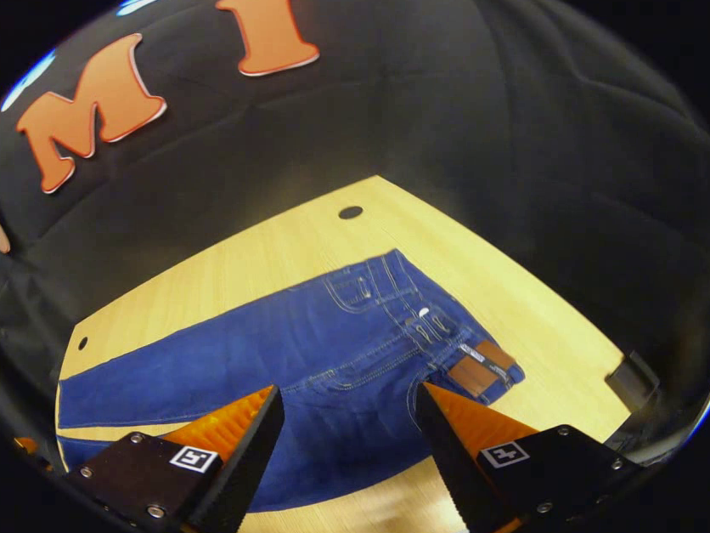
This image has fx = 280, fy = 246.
Is the spot at x=540, y=233 or is the spot at x=530, y=299 the farther one from the camera? Reply in plain English.
The spot at x=540, y=233 is more distant.
Can you tell how far the spot at x=119, y=278 is from the camera? Reply in plain English.
I'd say 0.507 metres.
What's the distance between the spot at x=530, y=299 and the spot at x=388, y=229? Reply in plain English.
About 0.291 metres.
Depth of the spot at x=410, y=240 from the viewer? Reply in plain English.
Roughly 0.460 metres.
I want the one farther from the camera, the spot at x=170, y=355 or the spot at x=388, y=229. Reply in plain English.
The spot at x=388, y=229 is the more distant one.
what is distance between the spot at x=185, y=348 and the spot at x=410, y=240
Reply in plain English.
I get 0.425 metres.
What's the distance to the spot at x=185, y=348 from the camera position? Reply in plain English.
0.347 metres or so.
